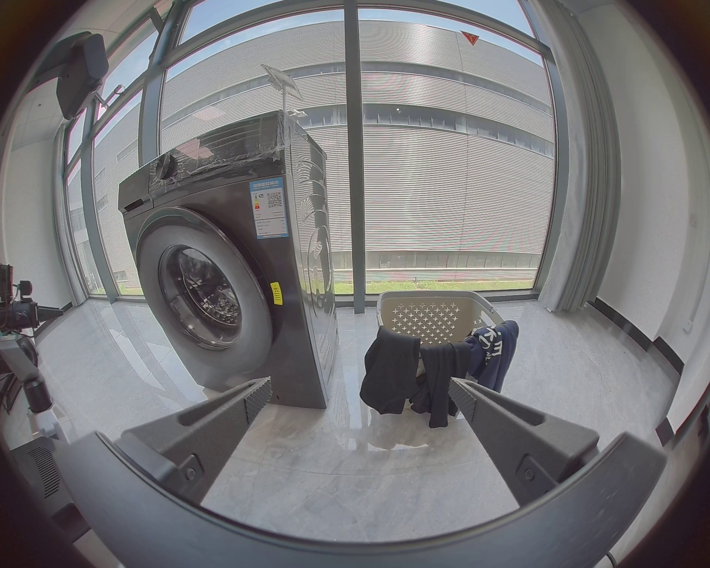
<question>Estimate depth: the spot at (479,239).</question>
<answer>113.0 cm</answer>
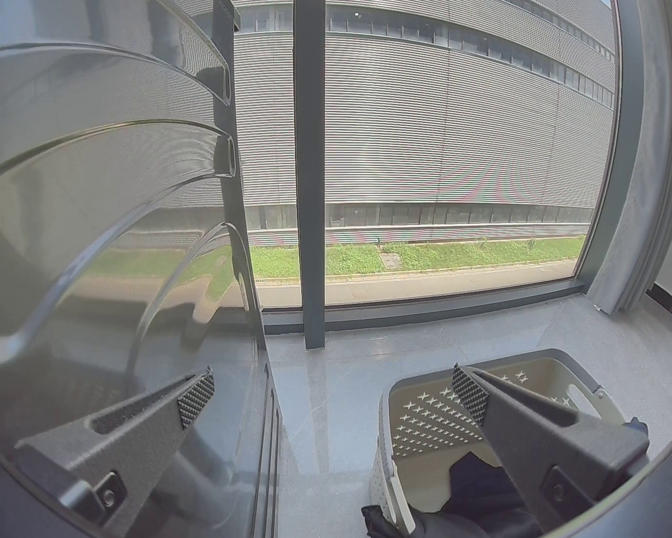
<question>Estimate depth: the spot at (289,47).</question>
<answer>50.3 cm</answer>
